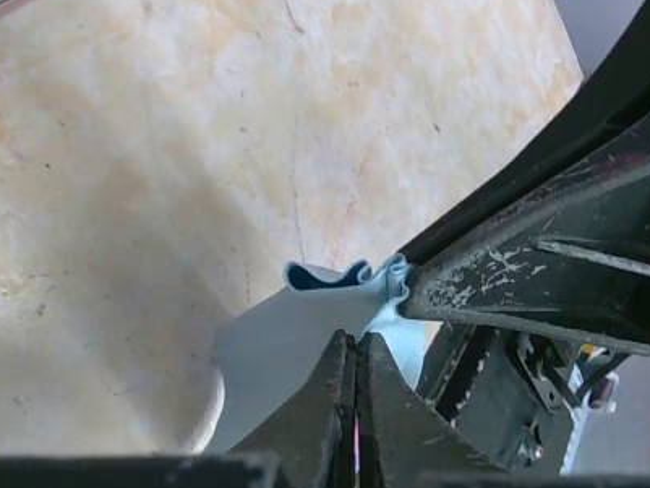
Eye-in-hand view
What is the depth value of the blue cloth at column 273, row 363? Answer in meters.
0.190 meters

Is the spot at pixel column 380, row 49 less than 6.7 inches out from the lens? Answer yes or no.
No

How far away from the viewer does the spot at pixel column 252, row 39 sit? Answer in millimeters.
296 millimeters

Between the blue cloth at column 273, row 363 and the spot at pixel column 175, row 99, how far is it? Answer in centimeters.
12.5 centimeters

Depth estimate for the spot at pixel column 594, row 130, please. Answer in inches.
6.0 inches

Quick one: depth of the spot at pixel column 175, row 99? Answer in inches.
10.2 inches

